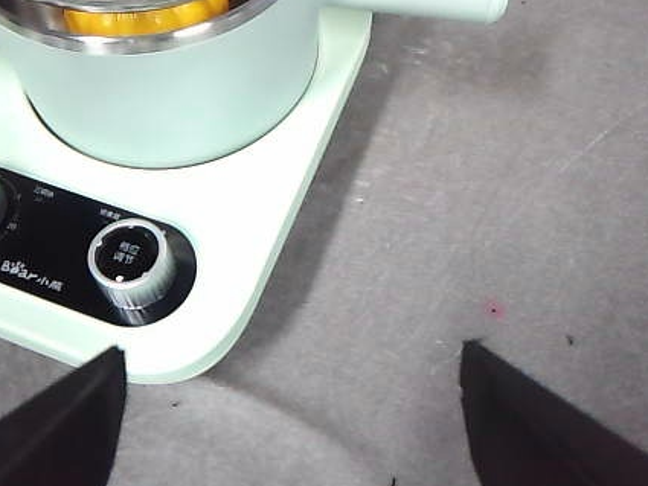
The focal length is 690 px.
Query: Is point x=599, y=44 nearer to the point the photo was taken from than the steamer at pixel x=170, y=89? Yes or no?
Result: No
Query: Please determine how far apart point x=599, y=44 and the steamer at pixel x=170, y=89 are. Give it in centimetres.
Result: 29.1 centimetres
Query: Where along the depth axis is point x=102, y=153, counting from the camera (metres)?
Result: 0.317 metres
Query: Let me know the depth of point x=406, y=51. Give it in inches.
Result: 17.0 inches
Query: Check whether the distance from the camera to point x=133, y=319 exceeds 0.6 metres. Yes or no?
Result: No
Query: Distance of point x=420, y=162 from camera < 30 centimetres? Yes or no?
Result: No
